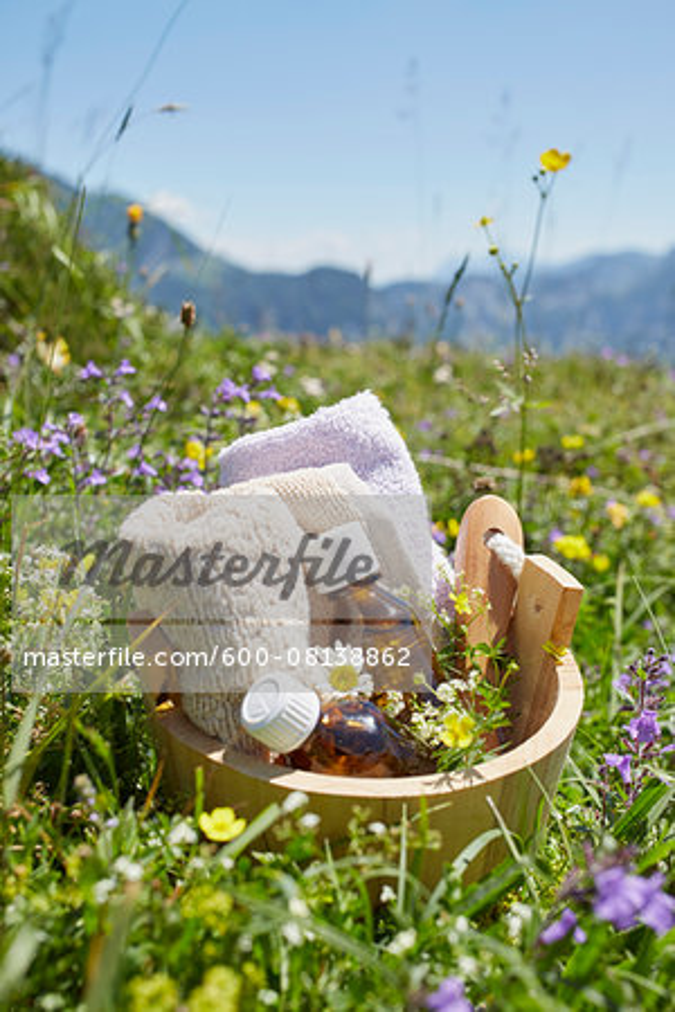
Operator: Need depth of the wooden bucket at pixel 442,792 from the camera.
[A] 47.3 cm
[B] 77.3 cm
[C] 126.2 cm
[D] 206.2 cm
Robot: [A] 47.3 cm
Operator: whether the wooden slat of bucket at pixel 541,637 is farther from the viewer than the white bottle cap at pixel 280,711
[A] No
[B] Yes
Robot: [B] Yes
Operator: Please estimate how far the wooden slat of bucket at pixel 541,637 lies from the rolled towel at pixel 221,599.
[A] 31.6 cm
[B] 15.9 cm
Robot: [B] 15.9 cm
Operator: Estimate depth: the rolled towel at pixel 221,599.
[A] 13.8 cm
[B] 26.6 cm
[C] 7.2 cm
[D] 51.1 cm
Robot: [D] 51.1 cm
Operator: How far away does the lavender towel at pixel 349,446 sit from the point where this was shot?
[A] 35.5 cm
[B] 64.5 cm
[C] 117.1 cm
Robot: [B] 64.5 cm
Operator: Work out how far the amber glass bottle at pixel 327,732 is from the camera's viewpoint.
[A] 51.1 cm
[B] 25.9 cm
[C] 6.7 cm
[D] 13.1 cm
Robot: [A] 51.1 cm
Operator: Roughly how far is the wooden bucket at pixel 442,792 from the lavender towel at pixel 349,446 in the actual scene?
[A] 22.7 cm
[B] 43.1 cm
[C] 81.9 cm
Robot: [A] 22.7 cm
